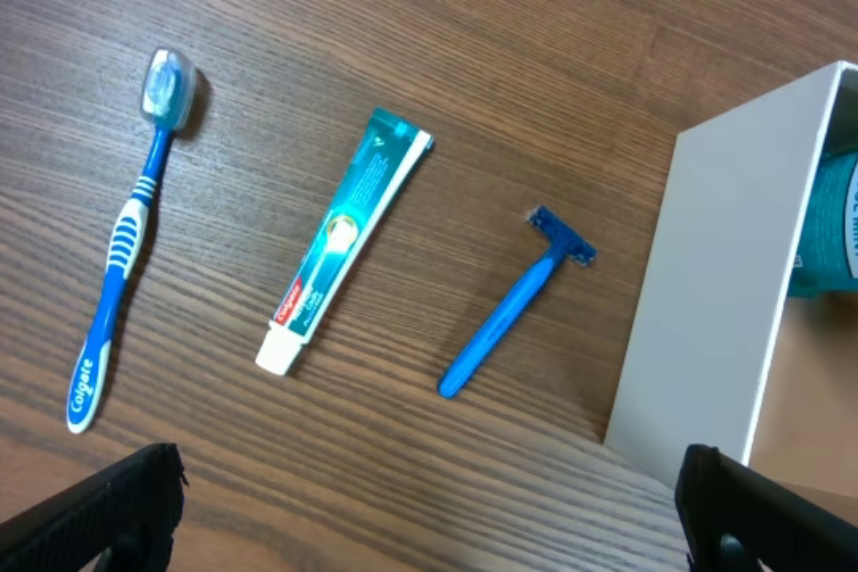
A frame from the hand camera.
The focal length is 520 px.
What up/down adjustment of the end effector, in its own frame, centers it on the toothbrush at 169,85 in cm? 5.2 centimeters up
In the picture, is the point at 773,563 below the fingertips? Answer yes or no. Yes
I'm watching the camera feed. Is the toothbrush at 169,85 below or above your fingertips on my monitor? Above
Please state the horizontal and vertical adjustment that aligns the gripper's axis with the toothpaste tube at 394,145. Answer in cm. 1.9 centimeters left, then 2.2 centimeters up
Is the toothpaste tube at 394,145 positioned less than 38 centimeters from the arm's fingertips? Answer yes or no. Yes
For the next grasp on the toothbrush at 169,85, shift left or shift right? Left
